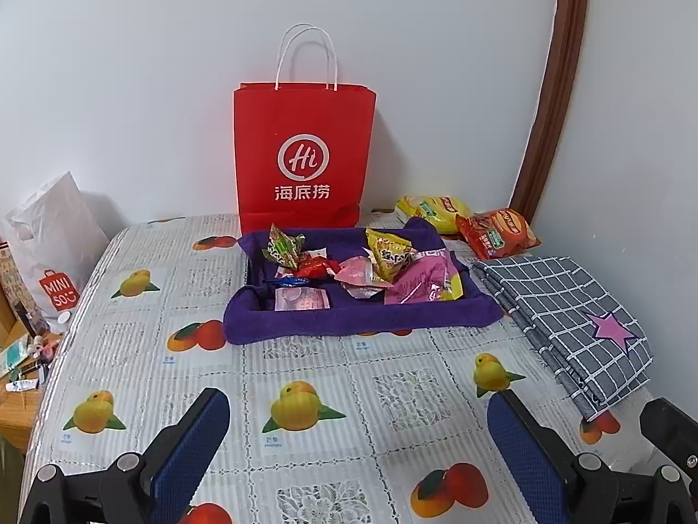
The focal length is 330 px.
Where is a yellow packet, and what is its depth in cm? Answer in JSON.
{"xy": [392, 252], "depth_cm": 44.5}
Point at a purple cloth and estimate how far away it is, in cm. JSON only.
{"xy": [251, 318], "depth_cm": 38.4}
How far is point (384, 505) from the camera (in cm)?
26.0
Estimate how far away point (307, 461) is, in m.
0.286
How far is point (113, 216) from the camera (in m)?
0.565
